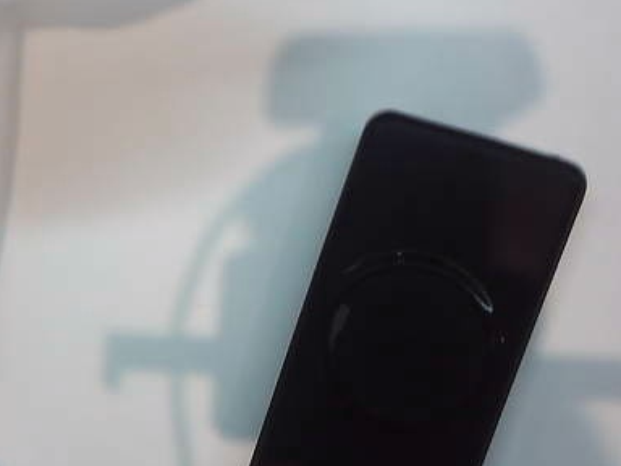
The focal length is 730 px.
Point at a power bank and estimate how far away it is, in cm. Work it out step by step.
Pixel: (418, 342)
Edge pixels: (304, 301), (515, 379)
Size in the image = √((515 - 304)² + (379 - 301)²) = 225 px
Physical size ≈ 7.1 cm
Distance = focal length · physical size / size in the image = 730 · 7.1 / 225 = 23.0 cm
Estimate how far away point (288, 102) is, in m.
0.26
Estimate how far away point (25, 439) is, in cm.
27.9
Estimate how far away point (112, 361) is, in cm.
27.1
